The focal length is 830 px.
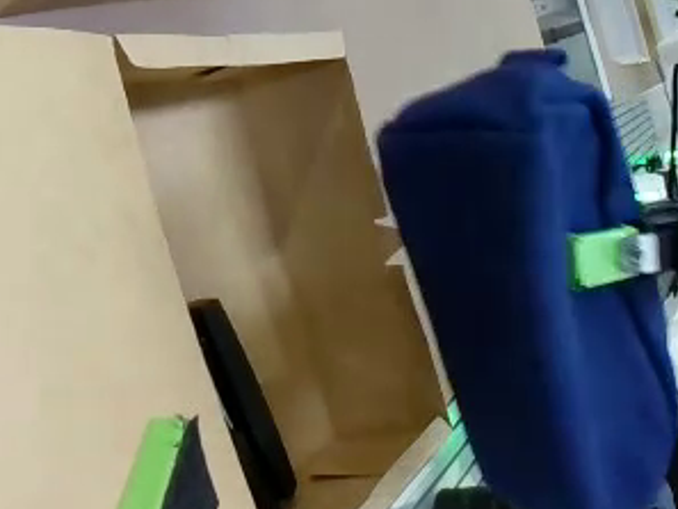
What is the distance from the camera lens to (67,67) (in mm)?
268

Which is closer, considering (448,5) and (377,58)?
(377,58)

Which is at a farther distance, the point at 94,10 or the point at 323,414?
the point at 323,414

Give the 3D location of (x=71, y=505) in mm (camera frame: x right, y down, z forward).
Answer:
(-78, 73, 224)

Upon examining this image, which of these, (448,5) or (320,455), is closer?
(320,455)

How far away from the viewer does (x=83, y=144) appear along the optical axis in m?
0.270

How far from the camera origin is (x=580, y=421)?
0.313m

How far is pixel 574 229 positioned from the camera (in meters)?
0.318

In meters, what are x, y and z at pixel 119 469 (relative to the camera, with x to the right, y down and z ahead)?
(-0.069, 0.067, 0.249)

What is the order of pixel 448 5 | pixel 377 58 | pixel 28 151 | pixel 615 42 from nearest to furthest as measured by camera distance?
pixel 28 151
pixel 377 58
pixel 448 5
pixel 615 42

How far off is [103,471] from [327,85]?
288mm

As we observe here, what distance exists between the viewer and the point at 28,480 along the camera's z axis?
0.686ft

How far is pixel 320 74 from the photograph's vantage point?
0.468 metres

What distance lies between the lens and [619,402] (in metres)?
0.343

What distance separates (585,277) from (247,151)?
0.245 m

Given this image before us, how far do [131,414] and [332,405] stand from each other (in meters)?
0.276

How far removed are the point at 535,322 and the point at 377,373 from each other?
21.3 cm

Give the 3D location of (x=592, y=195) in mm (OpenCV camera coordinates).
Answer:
(104, -24, 329)

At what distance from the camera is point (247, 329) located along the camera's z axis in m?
0.474

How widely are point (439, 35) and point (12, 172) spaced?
2.056 feet

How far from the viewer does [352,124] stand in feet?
1.537

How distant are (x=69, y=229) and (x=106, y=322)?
0.032 meters

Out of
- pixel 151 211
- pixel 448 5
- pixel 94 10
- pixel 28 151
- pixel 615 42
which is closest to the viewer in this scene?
pixel 28 151
